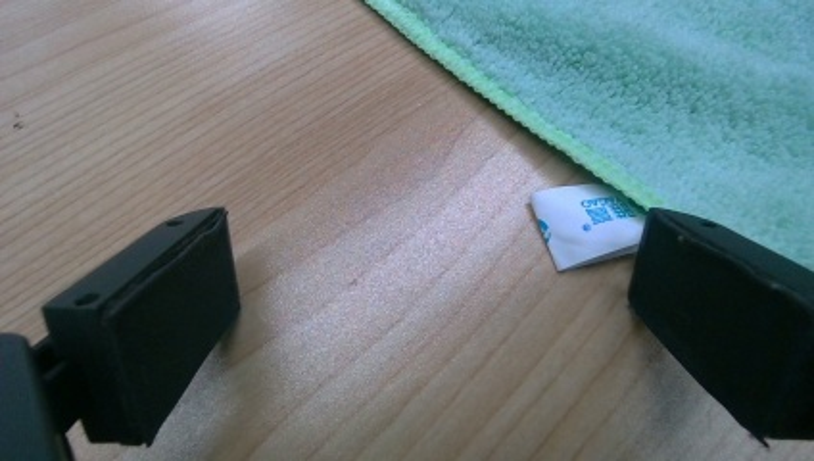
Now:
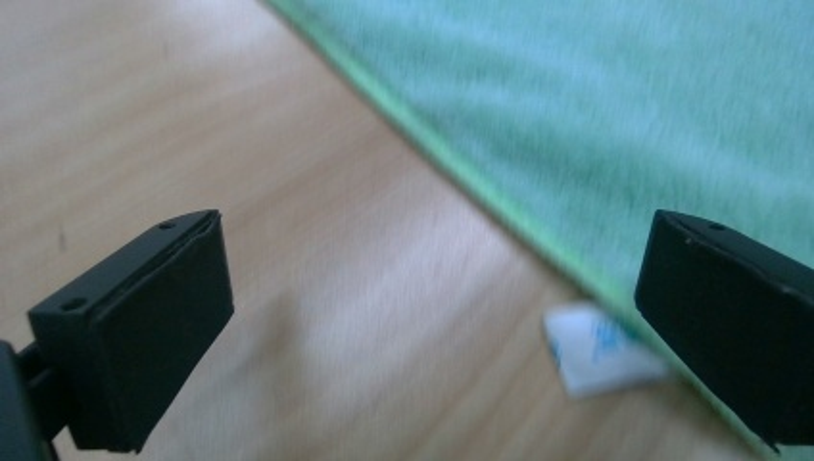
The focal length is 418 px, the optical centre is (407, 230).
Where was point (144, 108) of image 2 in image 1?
out of view
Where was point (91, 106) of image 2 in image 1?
out of view
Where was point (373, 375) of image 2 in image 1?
[355, 250]
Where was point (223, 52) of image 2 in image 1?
out of view
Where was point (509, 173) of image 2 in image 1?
[497, 58]
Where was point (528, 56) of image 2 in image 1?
out of view
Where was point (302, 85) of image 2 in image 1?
out of view
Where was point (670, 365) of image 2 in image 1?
hidden
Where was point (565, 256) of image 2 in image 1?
[555, 135]
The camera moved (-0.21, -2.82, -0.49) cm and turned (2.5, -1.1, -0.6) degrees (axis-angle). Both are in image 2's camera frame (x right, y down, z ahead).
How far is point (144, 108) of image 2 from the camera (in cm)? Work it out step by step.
In image 1: out of view, so can't triangulate
Depth by eye ≈ 14.5 cm
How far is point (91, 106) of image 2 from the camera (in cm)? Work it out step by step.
In image 1: out of view, so can't triangulate
Depth by eye ≈ 14.6 cm
